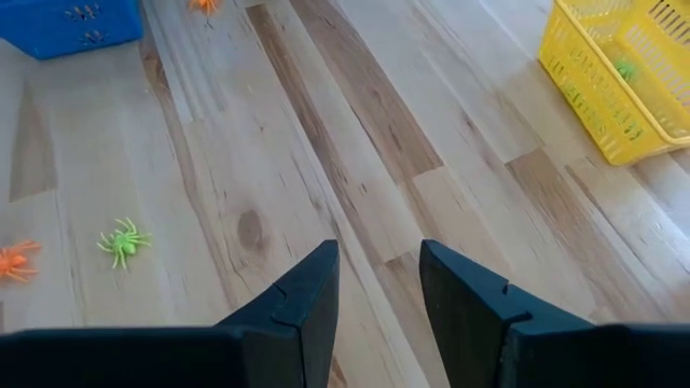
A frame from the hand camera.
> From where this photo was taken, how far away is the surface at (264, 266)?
~23.3 cm
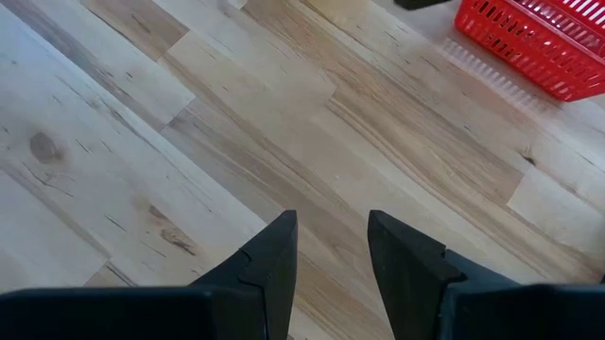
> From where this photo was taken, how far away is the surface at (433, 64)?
~27.7 cm
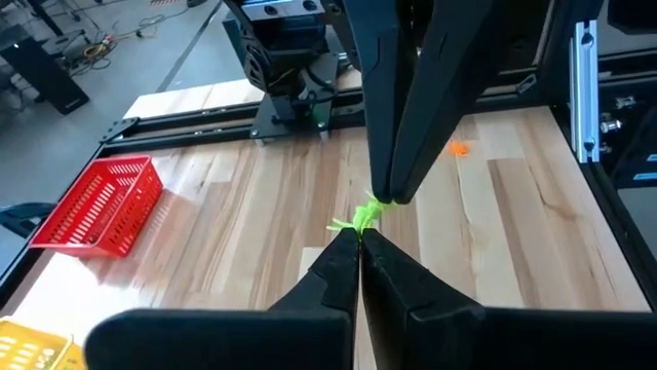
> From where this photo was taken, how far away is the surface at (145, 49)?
~314.8 cm
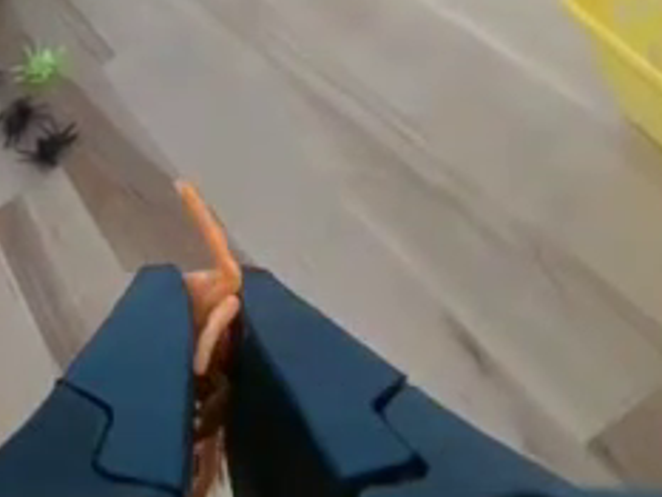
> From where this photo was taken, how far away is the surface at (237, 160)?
~40.4 cm
